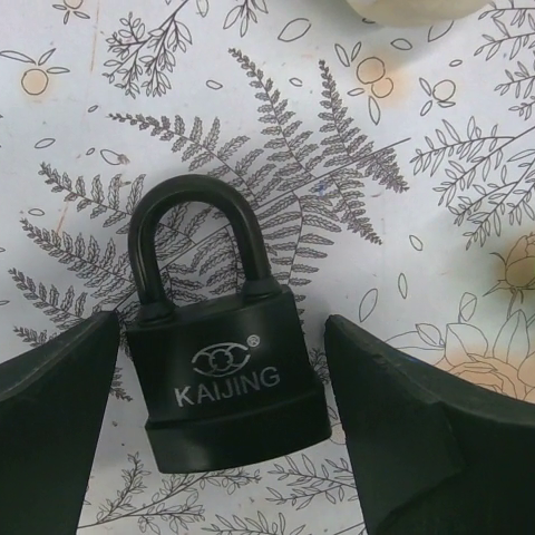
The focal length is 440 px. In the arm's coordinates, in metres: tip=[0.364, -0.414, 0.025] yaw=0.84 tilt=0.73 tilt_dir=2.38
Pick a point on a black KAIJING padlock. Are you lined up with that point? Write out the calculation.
Black KAIJING padlock: at (234, 390)
Spot straight below the gripper: (220, 324)
Offset right in the picture: about 0.004 m
Offset up in the picture: about -0.014 m
Picture right, in the arm's axes = (cos(yaw), sin(yaw)) = (cos(0.84), sin(0.84)) = (0.667, 0.745)
Picture up, in the arm's axes = (-sin(yaw), cos(yaw)) = (-0.745, 0.667)
Move = offset right * picture right + offset up * picture up = 0.004 * (0.667, 0.745) + (-0.014) * (-0.745, 0.667) = (0.013, -0.006) m
Target = tip + move = (0.364, -0.414) + (0.013, -0.006) = (0.377, -0.420) m
Length of the move = sqrt(0.013^2 + (-0.006)^2) = 0.014 m
Lined up (within 0.02 m)? 0.014 < 0.02, so yes
